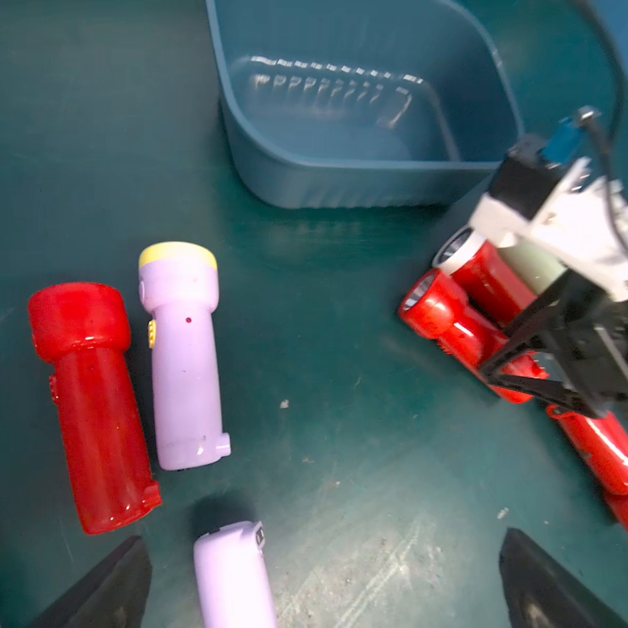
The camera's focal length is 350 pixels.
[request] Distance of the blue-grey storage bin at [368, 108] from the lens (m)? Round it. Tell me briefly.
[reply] I'd estimate 0.32 m.
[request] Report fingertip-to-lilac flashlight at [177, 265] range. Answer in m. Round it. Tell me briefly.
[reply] Around 0.15 m, I'd say.
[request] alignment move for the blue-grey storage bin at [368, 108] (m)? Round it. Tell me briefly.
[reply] Correction is 0.04 m to the right and 0.11 m up.
